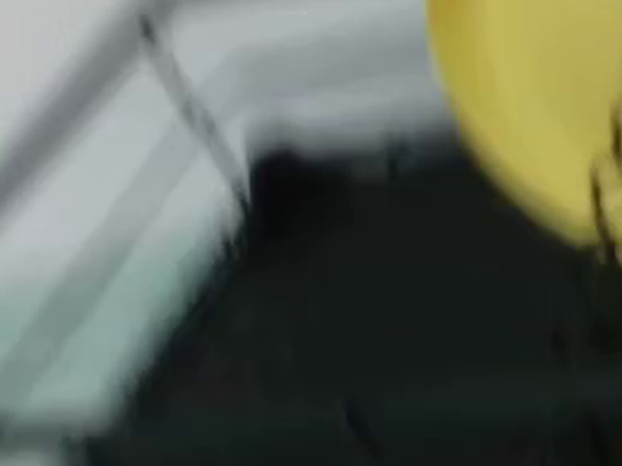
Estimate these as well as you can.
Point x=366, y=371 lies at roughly 51 cm from the camera.
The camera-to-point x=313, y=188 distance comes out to 62 cm.
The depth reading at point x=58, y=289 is 69 cm.
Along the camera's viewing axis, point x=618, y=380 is 29 cm out.
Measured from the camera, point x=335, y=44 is 64 cm away.
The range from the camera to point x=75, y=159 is 71 cm.
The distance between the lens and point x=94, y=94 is 67 cm.
